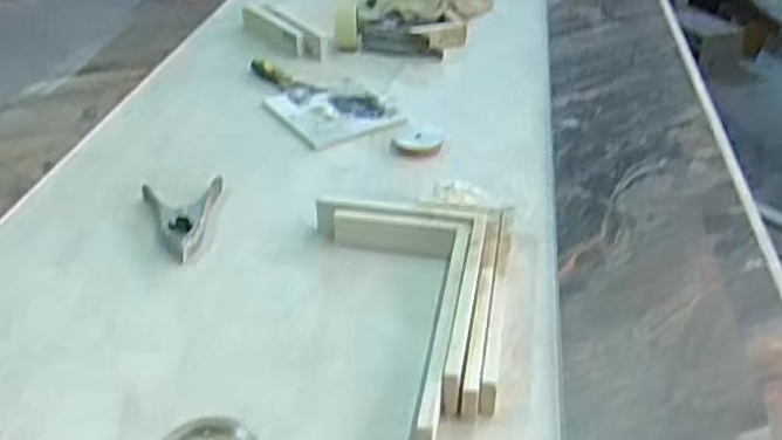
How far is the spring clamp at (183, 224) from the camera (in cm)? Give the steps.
Opposite edges: (221, 175), (181, 263)
Real size ≈ 12.4 cm
Size in the image = √((221 − 181)² + (263 − 175)²) = 97 px
Focal length ≈ 740 px
Distance from the camera = focal length × real size ÷ size in the image = 740 × 12.4 ÷ 97 = 94.6 cm
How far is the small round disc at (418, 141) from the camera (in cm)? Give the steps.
Opposite edges: (391, 140), (445, 140)
Real size ≈ 8.1 cm
Size in the image = 445 − 391 = 54 px
Distance from the camera = focal length × real size ÷ size in the image = 740 × 8.1 ÷ 54 = 111.0 cm
